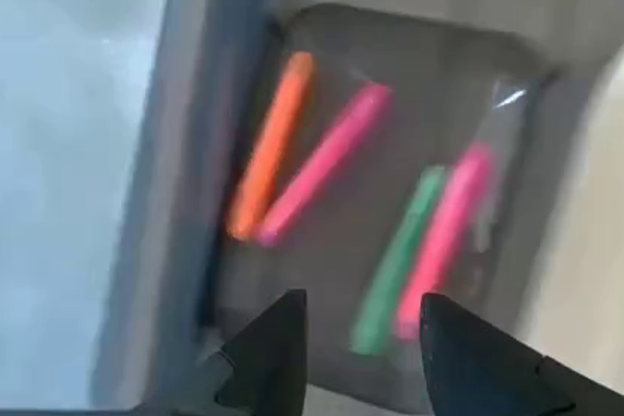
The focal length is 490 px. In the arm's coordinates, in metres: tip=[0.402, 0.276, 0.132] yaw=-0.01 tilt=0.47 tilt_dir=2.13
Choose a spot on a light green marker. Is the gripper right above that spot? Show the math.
Light green marker: pixel (376, 317)
Where the gripper would land: (416, 287)
Gap right in the picture: about -0.018 m
Gap up in the picture: about -0.013 m
Picture right, in the arm's axes = (cos(yaw), sin(yaw)) = (cos(-0.01), sin(-0.01)) = (1.000, -0.010)
Picture up, in the arm's axes = (-sin(yaw), cos(yaw)) = (0.010, 1.000)
Move = gap right * picture right + gap up * picture up = -0.018 * (1.000, -0.010) + (-0.013) * (0.010, 1.000) = (-0.018, -0.013) m
New position = tip + move = (0.402, 0.276) + (-0.018, -0.013) = (0.384, 0.263) m
Distance to move = sqrt((-0.018)^2 + (-0.013)^2) = 0.022 m
Lined up (within 0.02 m)? 0.022 >= 0.02, so no
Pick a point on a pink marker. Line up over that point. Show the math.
Pink marker: pixel (359, 115)
Where the gripper would land: (416, 287)
Gap right in the picture: about -0.024 m
Gap up in the picture: about 0.075 m
Picture right, in the arm's axes = (cos(yaw), sin(yaw)) = (cos(-0.01), sin(-0.01)) = (1.000, -0.010)
Picture up, in the arm's axes = (-sin(yaw), cos(yaw)) = (0.010, 1.000)
Move = gap right * picture right + gap up * picture up = -0.024 * (1.000, -0.010) + 0.075 * (0.010, 1.000) = (-0.023, 0.075) m
New position = tip + move = (0.402, 0.276) + (-0.023, 0.075) = (0.379, 0.351) m
Distance to move = sqrt((-0.023)^2 + 0.075^2) = 0.078 m
Lined up already (within 0.02 m)? 0.078 >= 0.02, so no
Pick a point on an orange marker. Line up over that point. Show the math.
Orange marker: pixel (253, 196)
Where the gripper would land: (416, 287)
Gap right in the picture: about -0.069 m
Gap up in the picture: about 0.040 m
Picture right, in the arm's axes = (cos(yaw), sin(yaw)) = (cos(-0.01), sin(-0.01)) = (1.000, -0.010)
Picture up, in the arm's axes = (-sin(yaw), cos(yaw)) = (0.010, 1.000)
Move = gap right * picture right + gap up * picture up = -0.069 * (1.000, -0.010) + 0.040 * (0.010, 1.000) = (-0.069, 0.041) m
New position = tip + move = (0.402, 0.276) + (-0.069, 0.041) = (0.333, 0.317) m
Distance to move = sqrt((-0.069)^2 + 0.041^2) = 0.080 m
Lined up already (within 0.02 m)? 0.080 >= 0.02, so no
